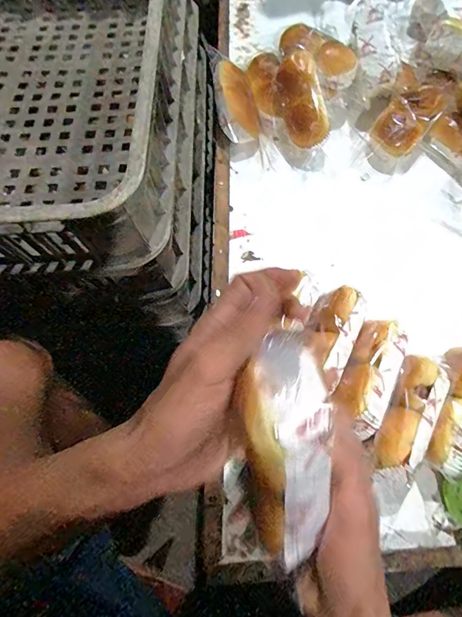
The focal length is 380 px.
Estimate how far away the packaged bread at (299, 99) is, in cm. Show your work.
Edge pixels: (289, 54), (313, 148)
Actual size ~ 14.7 cm
Size in pixels = sqrt((313 - 289)**2 + (148 - 54)**2) = 97 px
Depth = focal length * actual size / size in pixels = 380 * 14.7 / 97 = 57.6 cm
